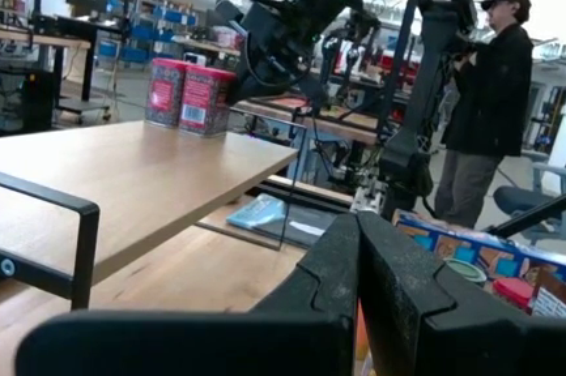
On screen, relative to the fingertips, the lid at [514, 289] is lower.
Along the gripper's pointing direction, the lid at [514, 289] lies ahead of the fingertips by 10.9 inches.
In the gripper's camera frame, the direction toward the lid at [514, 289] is down.
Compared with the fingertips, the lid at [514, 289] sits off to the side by 8.0 inches right.
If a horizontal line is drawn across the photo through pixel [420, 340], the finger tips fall above it.
